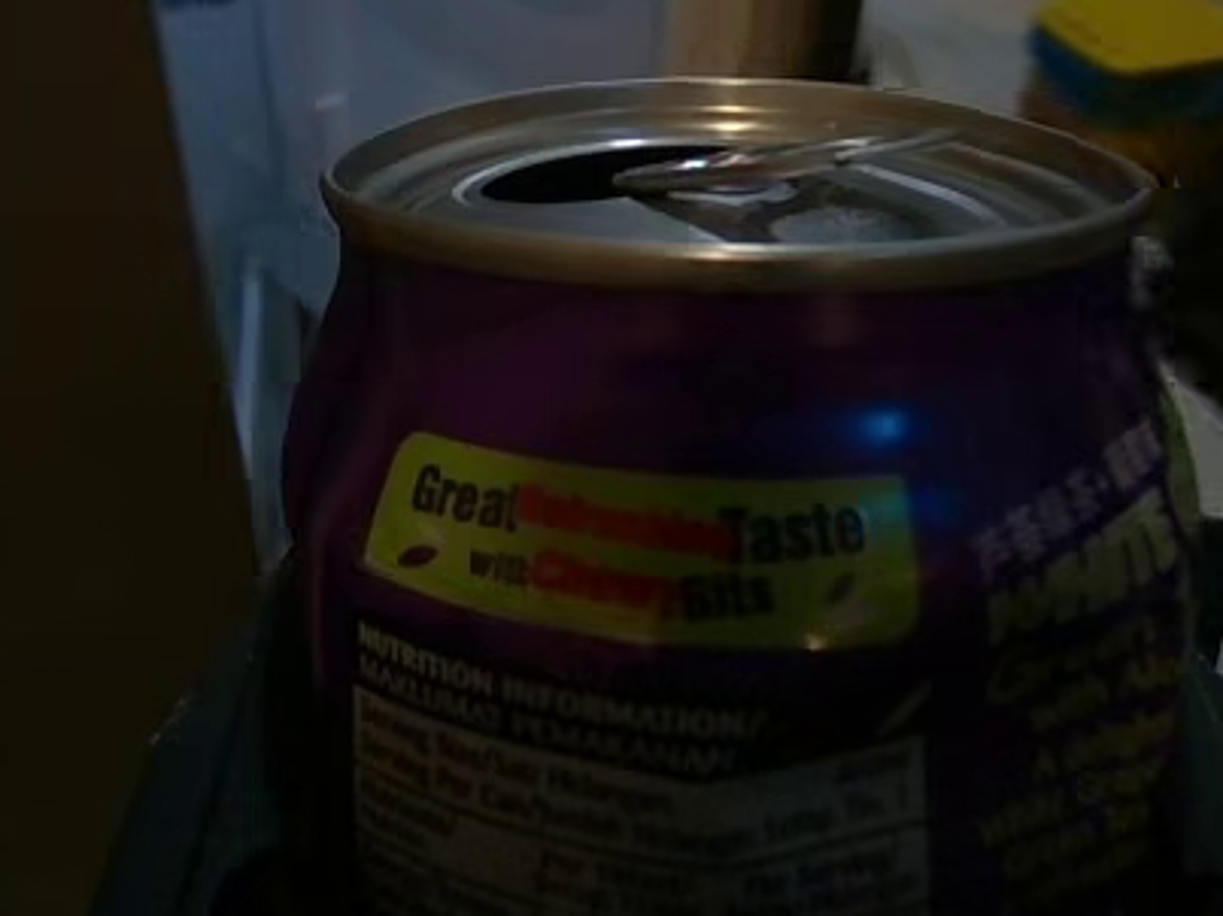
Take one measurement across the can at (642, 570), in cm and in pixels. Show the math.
Actual size ≈ 4.8 cm
Opposite edges: (295, 570), (1185, 570)
Size in the image = 1185 - 295 = 890 px
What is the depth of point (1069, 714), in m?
0.061
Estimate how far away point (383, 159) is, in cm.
8.0
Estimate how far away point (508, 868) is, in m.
0.061
